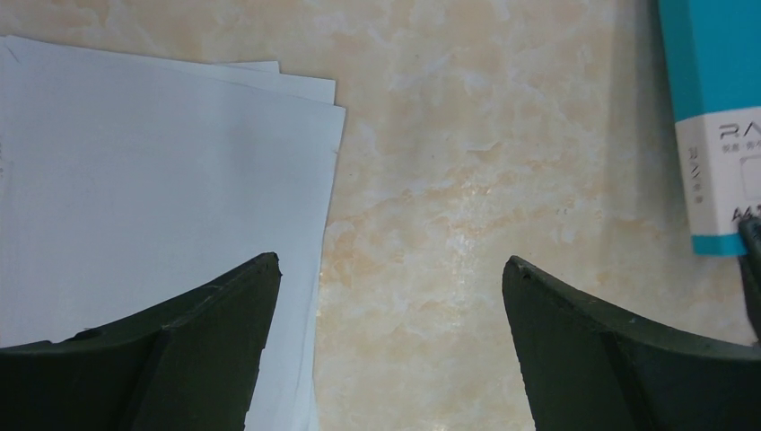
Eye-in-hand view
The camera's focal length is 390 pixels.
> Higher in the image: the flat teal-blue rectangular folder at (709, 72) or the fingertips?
The flat teal-blue rectangular folder at (709, 72)
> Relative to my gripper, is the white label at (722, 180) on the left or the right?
Right
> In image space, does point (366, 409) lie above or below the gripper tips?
Below
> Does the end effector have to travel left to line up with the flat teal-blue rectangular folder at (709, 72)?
No
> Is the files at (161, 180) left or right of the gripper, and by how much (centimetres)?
Left by 15.7 cm
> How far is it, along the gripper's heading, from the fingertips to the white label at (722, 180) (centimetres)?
9.9 cm
